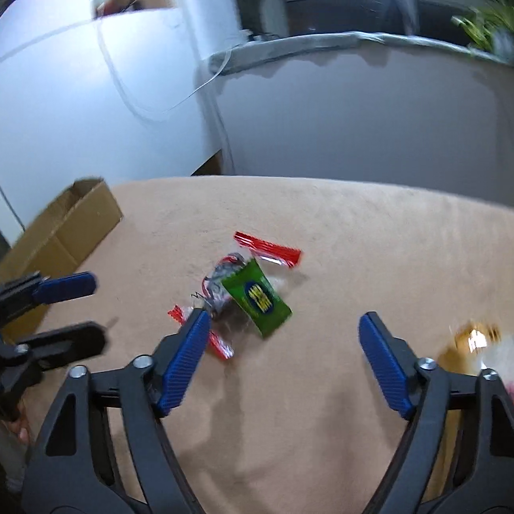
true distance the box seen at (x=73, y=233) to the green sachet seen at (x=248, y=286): 25.2 centimetres
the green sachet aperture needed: 2.2 centimetres
